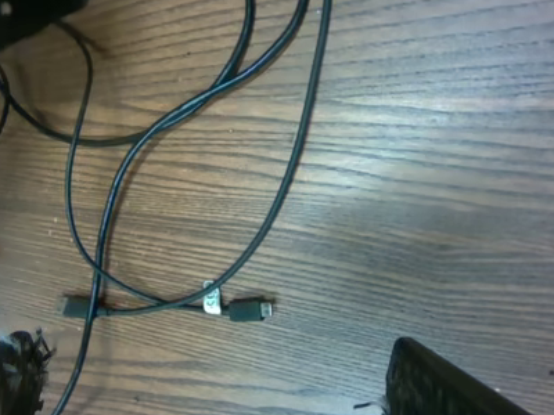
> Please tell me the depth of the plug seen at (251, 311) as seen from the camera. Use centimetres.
around 26.4 centimetres
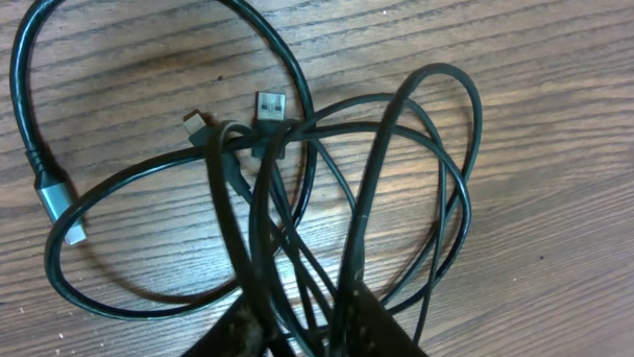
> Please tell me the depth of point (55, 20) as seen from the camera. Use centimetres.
around 12.3 centimetres
